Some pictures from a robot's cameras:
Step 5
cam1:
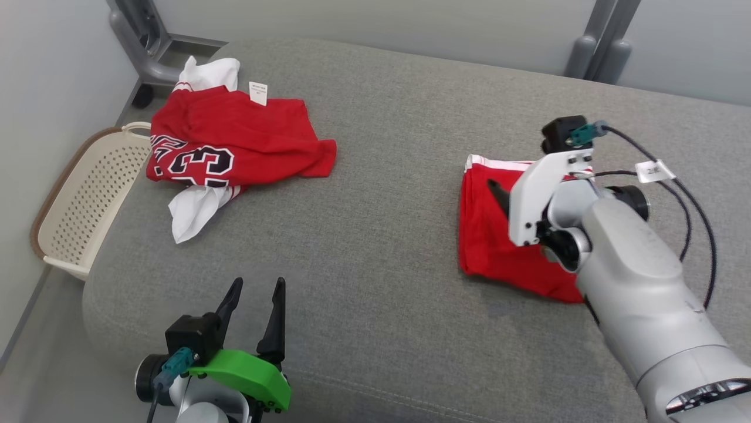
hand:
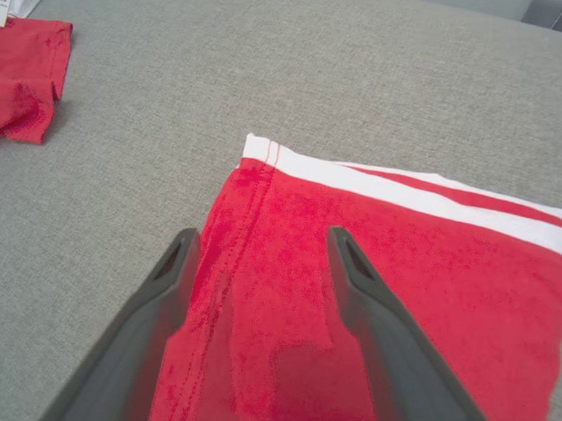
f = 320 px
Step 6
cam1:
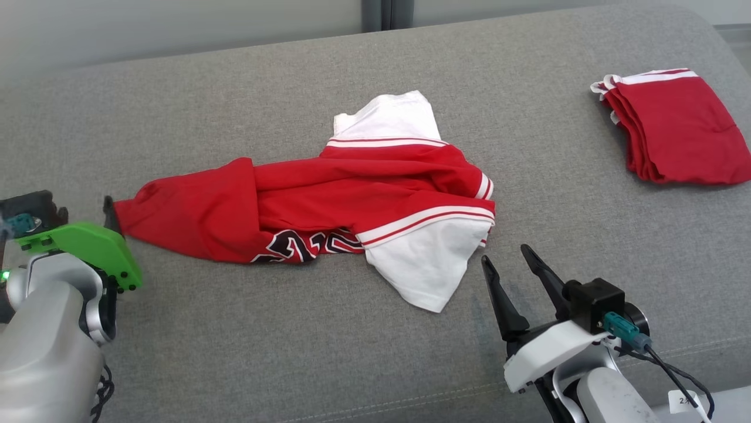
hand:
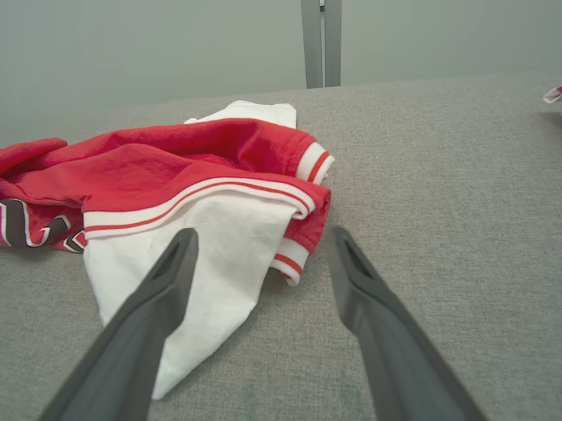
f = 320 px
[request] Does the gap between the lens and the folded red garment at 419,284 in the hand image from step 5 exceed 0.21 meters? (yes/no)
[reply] No
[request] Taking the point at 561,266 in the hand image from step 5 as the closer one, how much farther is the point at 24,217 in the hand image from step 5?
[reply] Approximately 0.068 meters
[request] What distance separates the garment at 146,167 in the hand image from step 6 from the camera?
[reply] Approximately 0.213 meters
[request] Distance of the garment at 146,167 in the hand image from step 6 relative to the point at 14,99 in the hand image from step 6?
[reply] Approximately 0.921 meters
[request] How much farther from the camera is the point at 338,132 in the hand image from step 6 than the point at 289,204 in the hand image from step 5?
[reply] 0.155 meters
